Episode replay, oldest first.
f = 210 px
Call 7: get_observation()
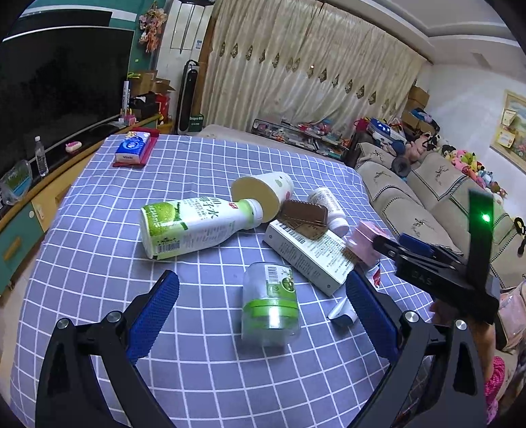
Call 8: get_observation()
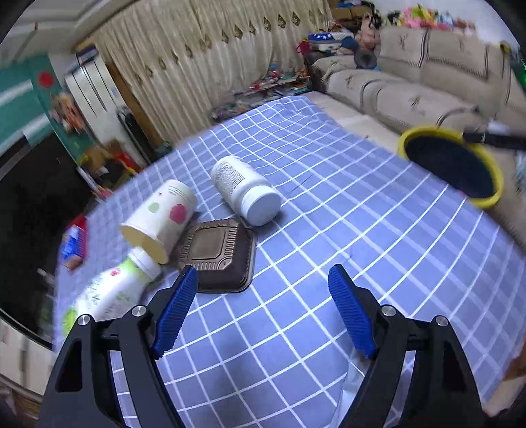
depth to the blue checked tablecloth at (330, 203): 20.5 cm
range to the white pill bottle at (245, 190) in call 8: 19.8 cm
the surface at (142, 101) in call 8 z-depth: 209.1 cm
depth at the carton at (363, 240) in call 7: 23.7 cm
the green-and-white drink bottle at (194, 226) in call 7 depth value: 20.2 cm
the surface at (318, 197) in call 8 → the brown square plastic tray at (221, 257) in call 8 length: 11.8 cm
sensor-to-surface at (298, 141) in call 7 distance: 242.9 cm
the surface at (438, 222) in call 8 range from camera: 14.6 cm
